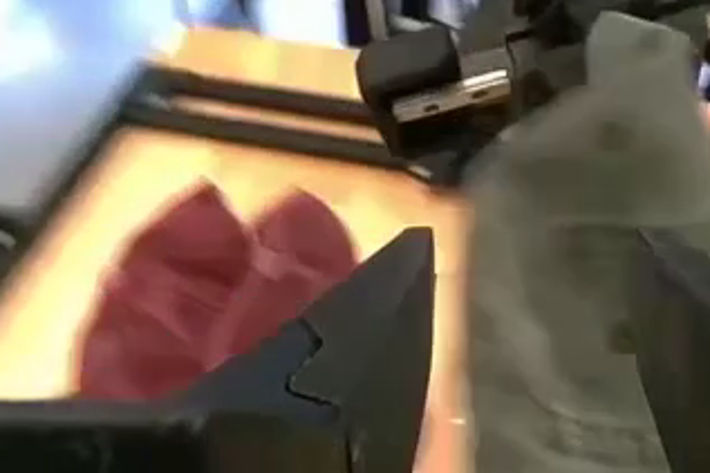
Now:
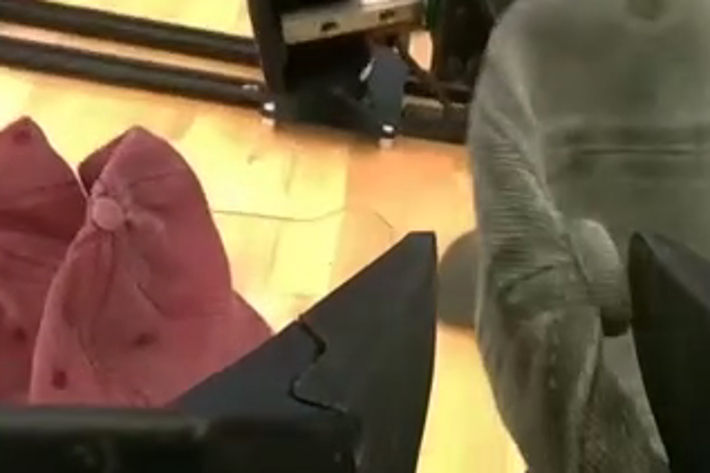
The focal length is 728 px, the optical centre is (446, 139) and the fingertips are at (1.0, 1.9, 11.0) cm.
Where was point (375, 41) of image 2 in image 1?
[479, 113]
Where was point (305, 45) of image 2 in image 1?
[413, 123]
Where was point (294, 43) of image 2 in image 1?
[403, 122]
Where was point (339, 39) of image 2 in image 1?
[442, 115]
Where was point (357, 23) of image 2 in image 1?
[453, 103]
